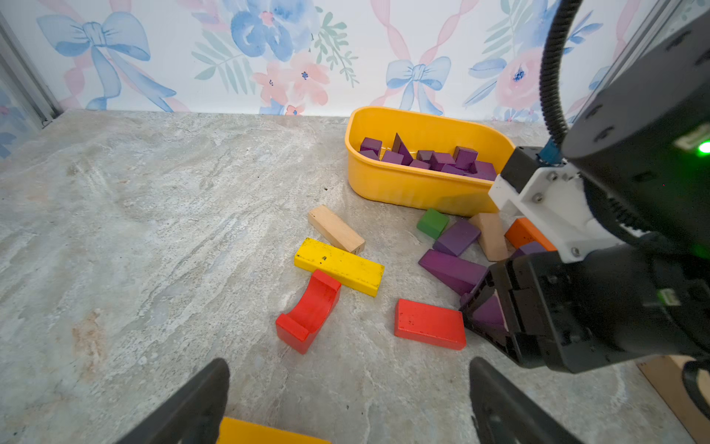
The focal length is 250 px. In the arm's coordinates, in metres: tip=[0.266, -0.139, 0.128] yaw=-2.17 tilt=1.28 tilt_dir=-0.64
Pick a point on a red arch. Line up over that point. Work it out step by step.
Red arch: at (311, 308)
Going straight down, the gripper lands at: (331, 429)
Gap right in the image: about -0.023 m
Gap up in the image: about 0.079 m
Image right, in the arm's axes = (cos(yaw), sin(yaw)) = (cos(-2.17), sin(-2.17)) = (-0.564, -0.826)
Image up, in the arm's axes = (-sin(yaw), cos(yaw)) = (0.826, -0.564)
Move = gap right * image right + gap up * image up = -0.023 * (-0.564, -0.826) + 0.079 * (0.826, -0.564) = (0.078, -0.026) m
Goal = tip + move = (0.266, -0.139) + (0.078, -0.026) = (0.344, -0.165) m
Length of the move = sqrt(0.078^2 + (-0.026)^2) = 0.082 m
Lined up to begin with (within 0.02 m)? 0.082 >= 0.02, so no
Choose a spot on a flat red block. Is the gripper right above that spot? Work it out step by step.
Flat red block: at (428, 325)
Going straight down, the gripper lands at: (331, 429)
Gap right in the image: about 0.081 m
Gap up in the image: about 0.067 m
Image right, in the arm's axes = (cos(yaw), sin(yaw)) = (cos(-2.17), sin(-2.17)) = (-0.564, -0.826)
Image up, in the arm's axes = (-sin(yaw), cos(yaw)) = (0.826, -0.564)
Move = gap right * image right + gap up * image up = 0.081 * (-0.564, -0.826) + 0.067 * (0.826, -0.564) = (0.010, -0.105) m
Goal = tip + move = (0.266, -0.139) + (0.010, -0.105) = (0.276, -0.244) m
Length of the move = sqrt(0.010^2 + (-0.105)^2) = 0.105 m
Lined up (within 0.02 m)? 0.105 >= 0.02, so no
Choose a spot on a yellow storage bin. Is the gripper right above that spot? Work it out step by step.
Yellow storage bin: at (403, 185)
Going straight down, the gripper lands at: (331, 429)
Gap right in the image: about 0.077 m
Gap up in the image: about 0.223 m
Image right, in the arm's axes = (cos(yaw), sin(yaw)) = (cos(-2.17), sin(-2.17)) = (-0.564, -0.826)
Image up, in the arm's axes = (-sin(yaw), cos(yaw)) = (0.826, -0.564)
Move = gap right * image right + gap up * image up = 0.077 * (-0.564, -0.826) + 0.223 * (0.826, -0.564) = (0.141, -0.189) m
Goal = tip + move = (0.266, -0.139) + (0.141, -0.189) = (0.407, -0.328) m
Length of the move = sqrt(0.141^2 + (-0.189)^2) = 0.236 m
Lined up (within 0.02 m)? 0.236 >= 0.02, so no
